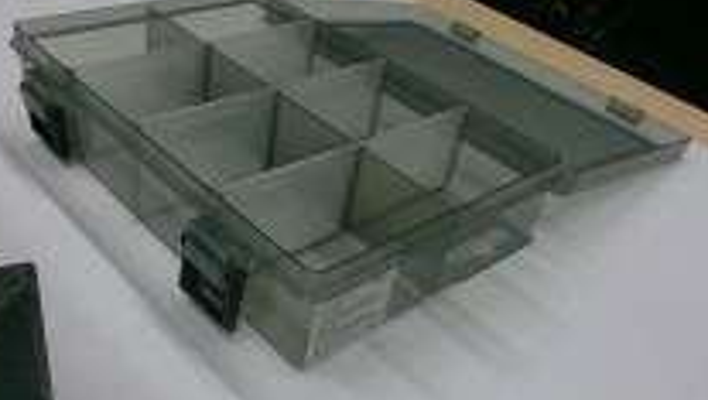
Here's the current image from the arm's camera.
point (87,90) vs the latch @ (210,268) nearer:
The latch @ (210,268)
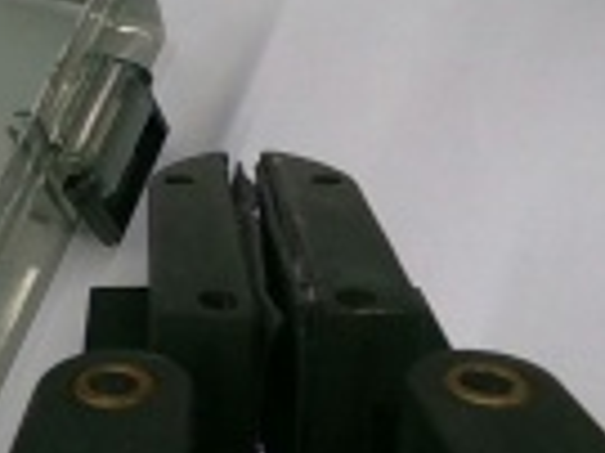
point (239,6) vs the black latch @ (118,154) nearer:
The black latch @ (118,154)
